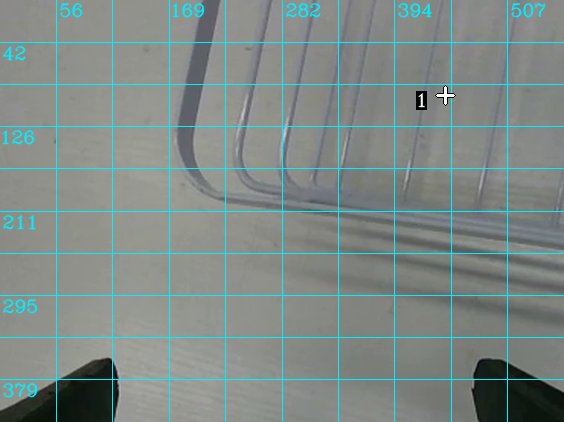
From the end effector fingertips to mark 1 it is 17 cm.
